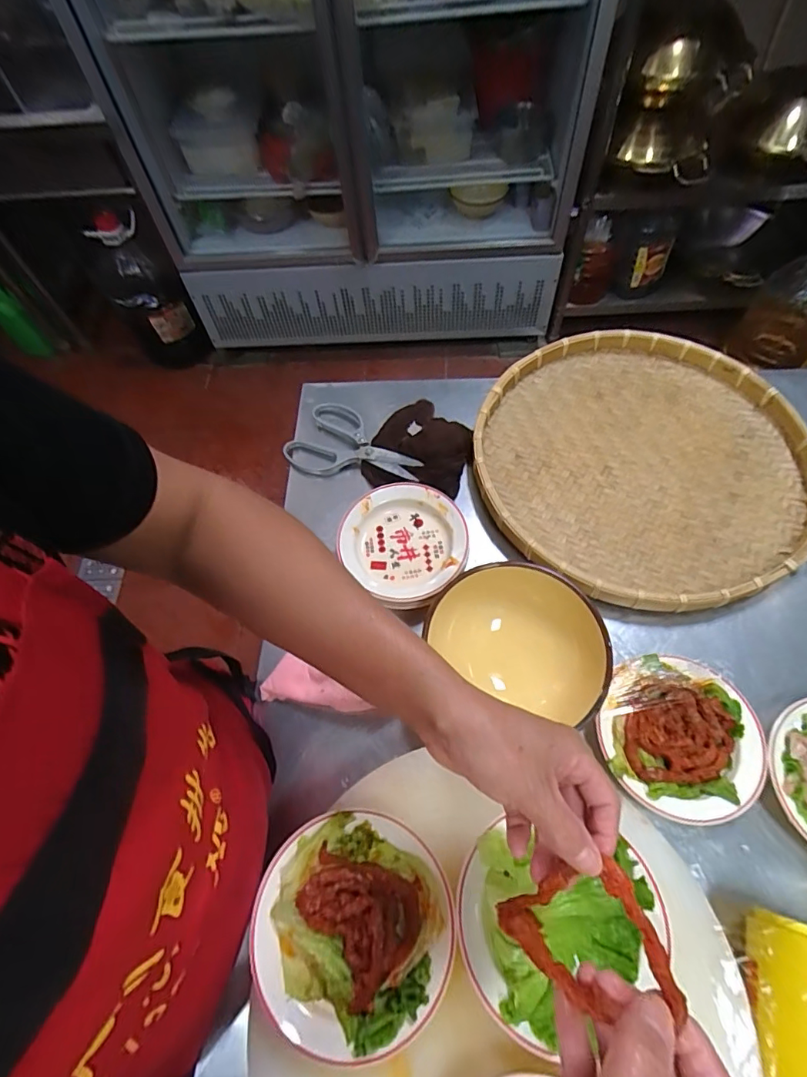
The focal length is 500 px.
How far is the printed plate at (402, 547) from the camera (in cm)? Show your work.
Endpoints: (336, 547), (469, 547)
Real span ≈ 16.3 cm
Apparent span = 469 - 336 = 133 px
Distance = focal length * real span / apparent span = 500 * 16.3 / 133 = 61.3 cm
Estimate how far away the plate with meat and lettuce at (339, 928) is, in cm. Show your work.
Endpoints: (351, 810), (351, 1076)
Real span ≈ 21.3 cm
Apparent span = 1076 - 810 = 266 px
Distance = focal length * real span / apparent span = 500 * 21.3 / 266 = 40.0 cm
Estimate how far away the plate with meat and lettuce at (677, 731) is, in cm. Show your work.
Endpoints: (597, 740), (765, 740)
Real span ≈ 17.2 cm
Apparent span = 765 - 597 = 168 px
Distance = focal length * real span / apparent span = 500 * 17.2 / 168 = 51.2 cm
